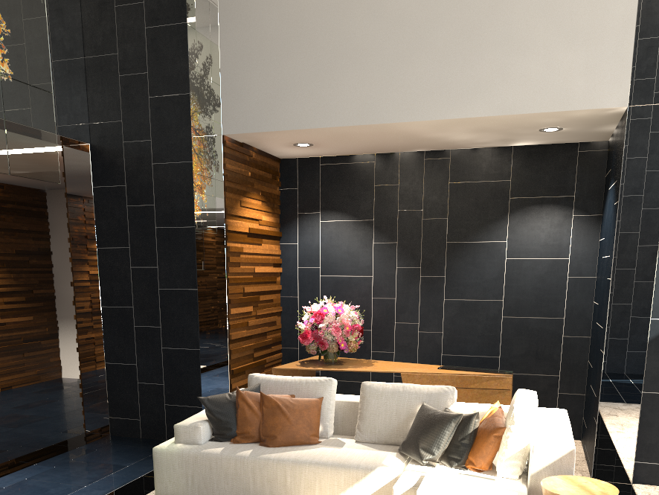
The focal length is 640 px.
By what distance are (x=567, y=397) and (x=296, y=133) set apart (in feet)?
11.7

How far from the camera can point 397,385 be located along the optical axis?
4564mm

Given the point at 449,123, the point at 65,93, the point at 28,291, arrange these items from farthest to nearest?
the point at 28,291, the point at 65,93, the point at 449,123

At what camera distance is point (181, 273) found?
607 cm

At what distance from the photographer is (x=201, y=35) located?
6046 millimetres

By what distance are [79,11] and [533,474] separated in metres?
5.55

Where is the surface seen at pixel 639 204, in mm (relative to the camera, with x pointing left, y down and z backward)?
(-2260, -293, -4945)

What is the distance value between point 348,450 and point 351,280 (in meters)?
2.84

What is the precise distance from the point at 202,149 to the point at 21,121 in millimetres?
1910

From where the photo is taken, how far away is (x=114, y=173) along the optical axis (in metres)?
6.30

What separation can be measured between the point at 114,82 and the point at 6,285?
417cm

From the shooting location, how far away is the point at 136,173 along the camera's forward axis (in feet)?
20.4

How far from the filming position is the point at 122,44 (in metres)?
6.28

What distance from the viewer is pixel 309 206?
7079mm

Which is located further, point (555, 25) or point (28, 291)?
point (28, 291)

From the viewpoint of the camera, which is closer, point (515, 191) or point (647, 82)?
point (647, 82)

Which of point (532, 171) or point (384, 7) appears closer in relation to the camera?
point (384, 7)

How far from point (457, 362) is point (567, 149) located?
221 centimetres

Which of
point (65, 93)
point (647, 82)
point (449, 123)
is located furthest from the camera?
point (65, 93)

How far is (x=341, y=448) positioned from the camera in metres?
4.33

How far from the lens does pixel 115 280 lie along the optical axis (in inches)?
247

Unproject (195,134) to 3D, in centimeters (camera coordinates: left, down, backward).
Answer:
(118, -95, -605)

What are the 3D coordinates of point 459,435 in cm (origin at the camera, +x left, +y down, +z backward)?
(-83, 117, -393)
